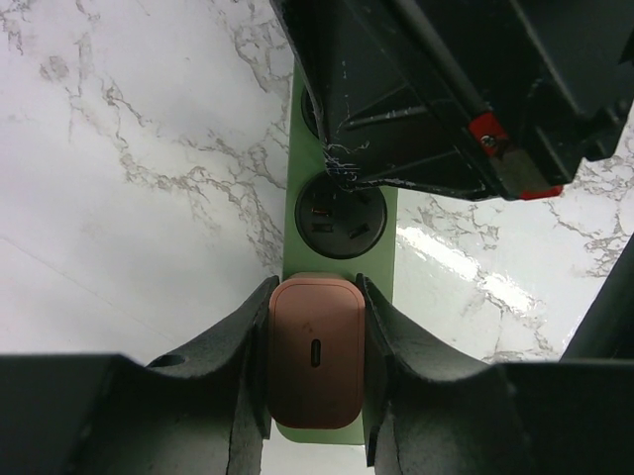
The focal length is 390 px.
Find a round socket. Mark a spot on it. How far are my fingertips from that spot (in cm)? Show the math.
Where the fingertips would meet: pixel (318, 287), depth ≈ 14.9 cm
Round socket: pixel (340, 223), depth ≈ 15.4 cm
Forward = object depth − fingertip depth = 15.4 − 14.9 = 0.5 cm
Right of the fingertips ≈ 0.9 cm
Down from the fingertips ≈ -2.5 cm
Total distance = √(forward² + right² + down²) = √(0.5² + 0.9² + (-2.5)²) = 2.7 cm
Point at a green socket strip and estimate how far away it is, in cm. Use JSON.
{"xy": [374, 264], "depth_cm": 15.6}
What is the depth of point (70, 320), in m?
0.18
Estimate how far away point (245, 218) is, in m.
0.18
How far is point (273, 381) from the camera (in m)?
0.11
